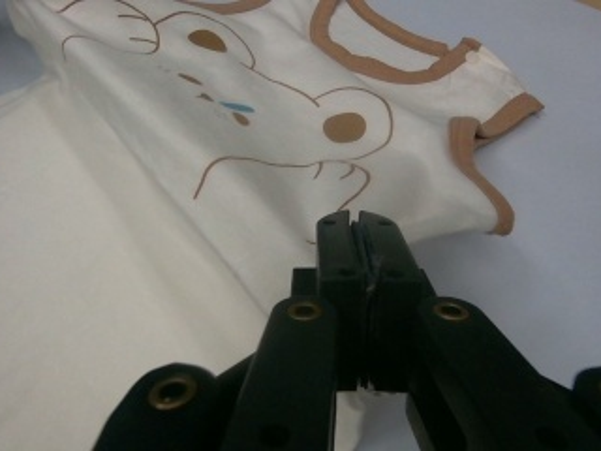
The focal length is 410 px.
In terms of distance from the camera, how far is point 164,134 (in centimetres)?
17.1

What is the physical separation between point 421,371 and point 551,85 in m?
0.24

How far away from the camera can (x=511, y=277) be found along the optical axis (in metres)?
0.18

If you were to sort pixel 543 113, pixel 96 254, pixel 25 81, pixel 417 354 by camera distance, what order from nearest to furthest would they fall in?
pixel 417 354
pixel 96 254
pixel 543 113
pixel 25 81

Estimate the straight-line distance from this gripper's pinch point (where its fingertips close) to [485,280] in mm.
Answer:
96

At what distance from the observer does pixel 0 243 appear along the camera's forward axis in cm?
20.3

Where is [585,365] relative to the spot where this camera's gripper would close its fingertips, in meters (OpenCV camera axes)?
(0.099, 0.049, 0.044)

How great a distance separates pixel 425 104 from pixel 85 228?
0.642 feet

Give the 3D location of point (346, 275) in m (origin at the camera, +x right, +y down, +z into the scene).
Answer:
(0.009, 0.010, 0.081)

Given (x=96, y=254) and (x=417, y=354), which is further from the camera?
(x=96, y=254)

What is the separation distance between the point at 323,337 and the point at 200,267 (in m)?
0.13

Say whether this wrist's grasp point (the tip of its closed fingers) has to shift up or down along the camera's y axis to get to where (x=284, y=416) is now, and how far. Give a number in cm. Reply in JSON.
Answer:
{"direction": "down", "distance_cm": 1.8}

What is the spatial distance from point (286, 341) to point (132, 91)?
0.16 metres

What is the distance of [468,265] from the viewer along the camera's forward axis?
7.12 inches

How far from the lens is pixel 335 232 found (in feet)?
0.32

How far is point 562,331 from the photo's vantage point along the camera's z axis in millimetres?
163

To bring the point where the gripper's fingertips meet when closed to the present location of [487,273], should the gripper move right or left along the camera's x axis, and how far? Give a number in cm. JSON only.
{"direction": "right", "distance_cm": 7.1}

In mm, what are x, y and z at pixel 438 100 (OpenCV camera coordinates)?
(82, -74, 238)

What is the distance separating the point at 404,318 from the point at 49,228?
0.19 m

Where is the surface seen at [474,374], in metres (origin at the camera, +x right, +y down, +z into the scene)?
(0.024, 0.021, 0.056)

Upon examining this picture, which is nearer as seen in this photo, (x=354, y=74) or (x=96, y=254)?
(x=96, y=254)

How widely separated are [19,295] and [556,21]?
35.8cm

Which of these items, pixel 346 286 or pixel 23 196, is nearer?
pixel 346 286

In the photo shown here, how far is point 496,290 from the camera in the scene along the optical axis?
0.573 feet

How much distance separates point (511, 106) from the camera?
0.23m

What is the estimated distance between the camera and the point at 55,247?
19.9cm

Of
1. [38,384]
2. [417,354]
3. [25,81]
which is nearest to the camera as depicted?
[417,354]
